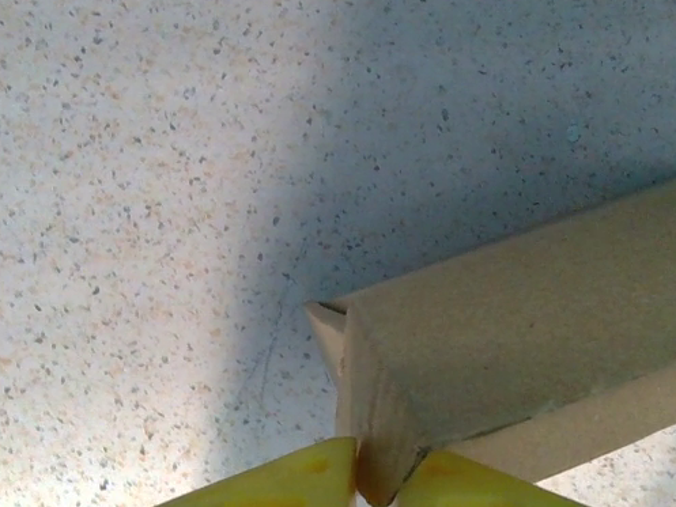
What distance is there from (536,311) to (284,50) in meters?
0.193

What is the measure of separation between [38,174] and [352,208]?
0.146 m

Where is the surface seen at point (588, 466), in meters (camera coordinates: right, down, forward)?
(0.133, 0.114, 0.269)

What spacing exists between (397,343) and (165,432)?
20.5cm

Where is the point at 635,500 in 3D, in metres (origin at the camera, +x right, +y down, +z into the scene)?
(0.161, 0.134, 0.272)

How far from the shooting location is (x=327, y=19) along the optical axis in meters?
0.249

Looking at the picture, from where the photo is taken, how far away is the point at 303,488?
0.071m

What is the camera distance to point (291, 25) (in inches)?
9.78

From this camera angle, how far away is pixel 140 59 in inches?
9.78

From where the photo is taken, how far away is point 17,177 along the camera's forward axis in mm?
252

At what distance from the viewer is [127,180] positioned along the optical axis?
253 mm

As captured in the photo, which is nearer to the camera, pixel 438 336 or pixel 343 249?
pixel 438 336

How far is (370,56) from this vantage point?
250mm

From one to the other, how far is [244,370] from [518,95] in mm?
189

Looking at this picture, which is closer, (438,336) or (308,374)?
(438,336)

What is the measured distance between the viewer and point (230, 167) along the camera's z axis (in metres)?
0.253

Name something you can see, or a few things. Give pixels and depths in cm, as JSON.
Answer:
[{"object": "paper box", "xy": [570, 316], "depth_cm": 9.8}]
